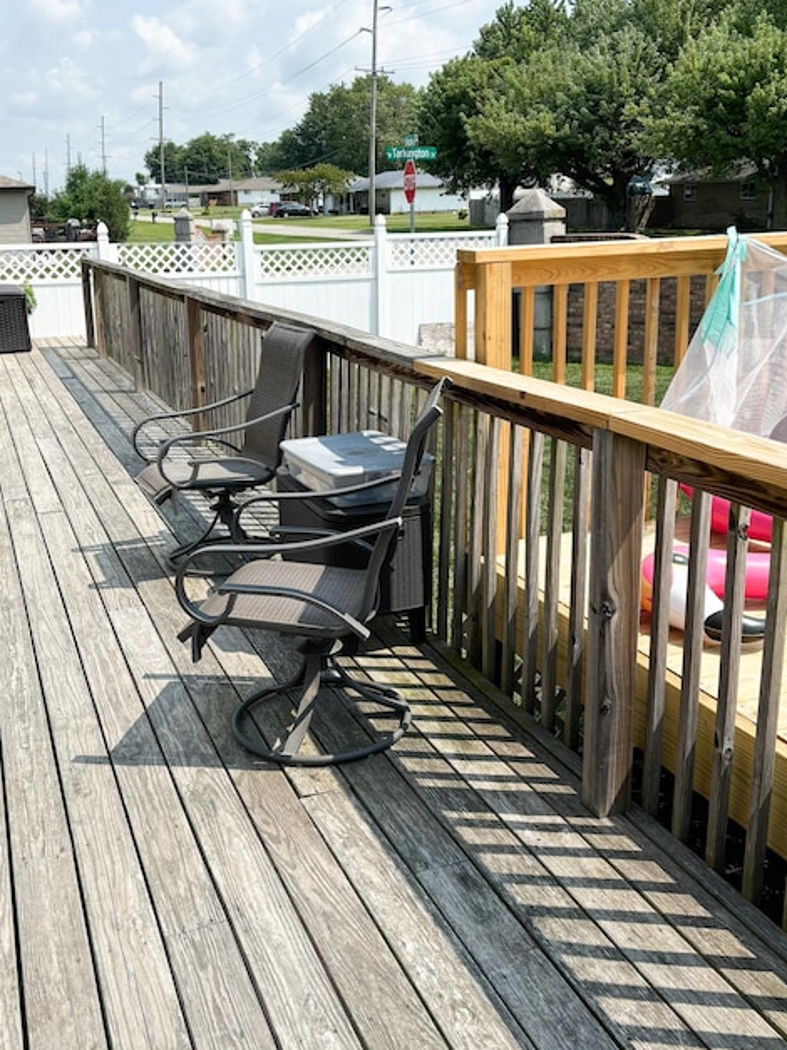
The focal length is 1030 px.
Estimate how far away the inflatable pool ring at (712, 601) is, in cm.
283.2
